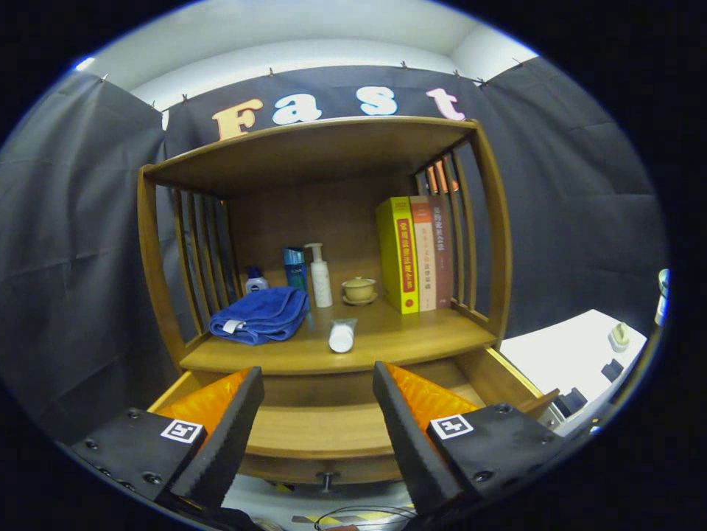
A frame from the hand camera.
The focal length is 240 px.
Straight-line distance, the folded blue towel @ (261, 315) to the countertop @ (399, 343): 25.7 cm.
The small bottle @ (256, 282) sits 60.3 cm from the camera.
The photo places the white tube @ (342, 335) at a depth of 36.2 cm.
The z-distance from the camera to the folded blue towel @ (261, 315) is 41.9 cm.
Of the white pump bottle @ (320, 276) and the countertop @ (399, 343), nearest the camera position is the countertop.
